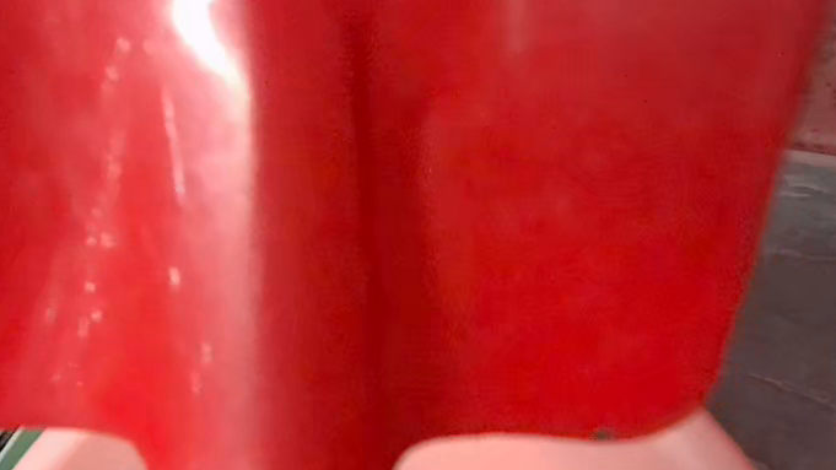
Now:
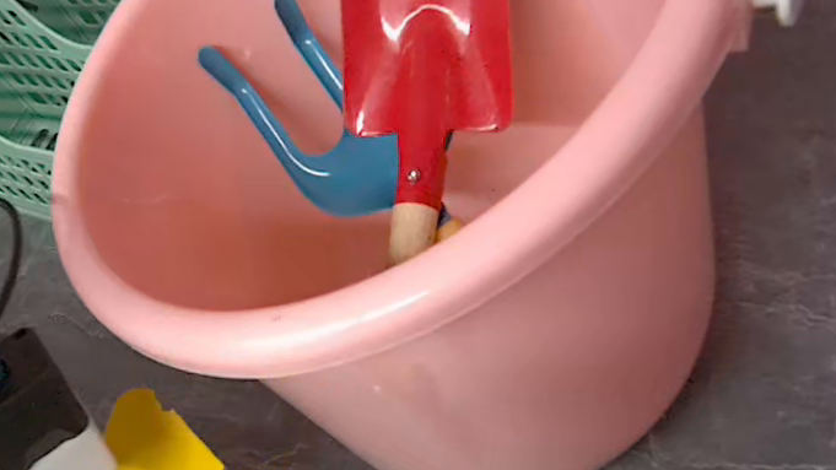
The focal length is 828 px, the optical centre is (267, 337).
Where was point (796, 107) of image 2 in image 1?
out of view
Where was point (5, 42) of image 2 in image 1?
out of view
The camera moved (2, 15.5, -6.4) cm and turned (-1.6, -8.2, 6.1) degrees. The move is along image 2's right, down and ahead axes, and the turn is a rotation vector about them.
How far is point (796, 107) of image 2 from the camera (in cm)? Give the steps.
In image 1: out of view, so can't triangulate
Estimated depth ≈ 35.5 cm
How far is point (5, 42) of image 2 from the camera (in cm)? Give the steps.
In image 1: out of view, so can't triangulate
Estimated depth ≈ 59.3 cm
